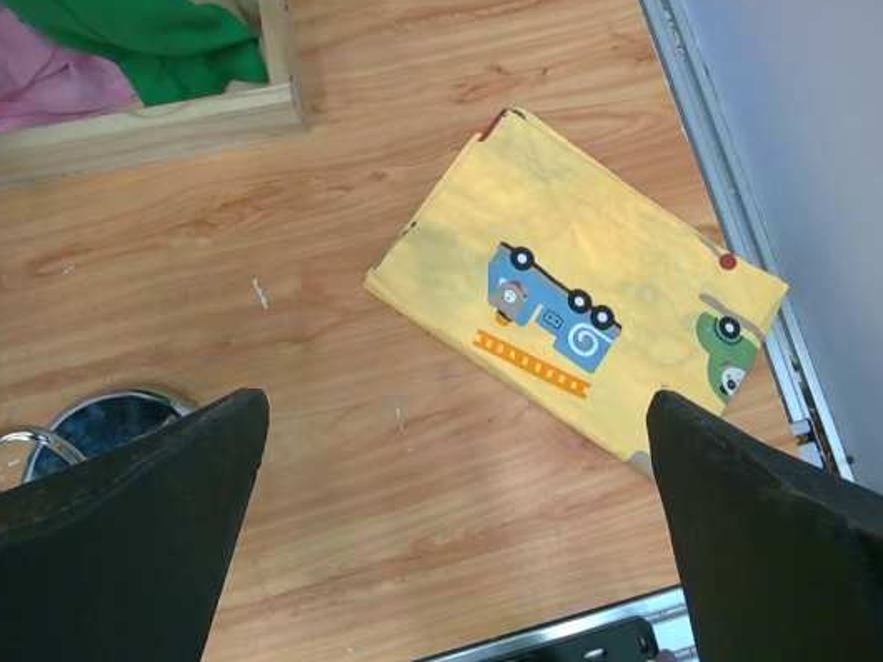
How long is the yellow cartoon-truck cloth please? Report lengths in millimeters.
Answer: 283 mm
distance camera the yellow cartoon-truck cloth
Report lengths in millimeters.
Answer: 509 mm
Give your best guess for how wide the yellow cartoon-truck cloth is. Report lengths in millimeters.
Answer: 189 mm
